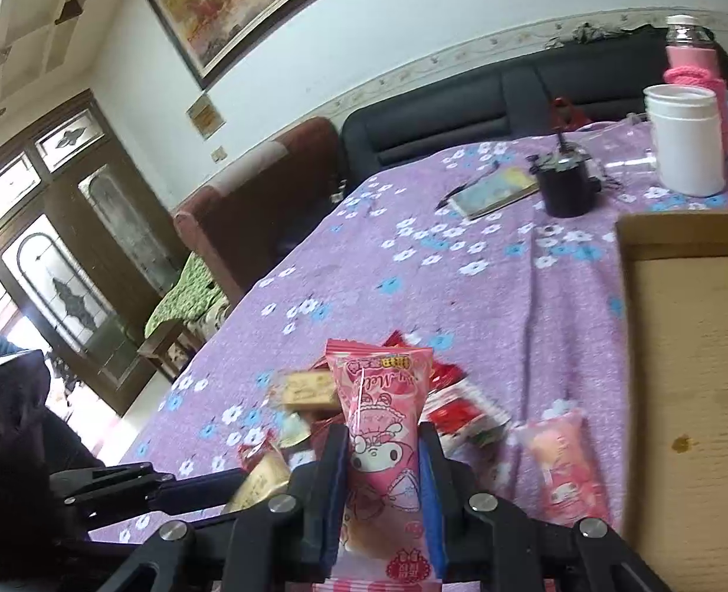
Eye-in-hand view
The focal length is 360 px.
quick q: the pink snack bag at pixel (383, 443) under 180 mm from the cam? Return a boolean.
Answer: true
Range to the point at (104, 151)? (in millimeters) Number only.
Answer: 2510
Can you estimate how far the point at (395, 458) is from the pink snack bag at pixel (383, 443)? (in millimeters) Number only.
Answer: 6
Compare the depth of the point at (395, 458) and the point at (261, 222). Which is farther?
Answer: point at (261, 222)
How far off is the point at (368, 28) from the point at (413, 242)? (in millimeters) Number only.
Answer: 1594
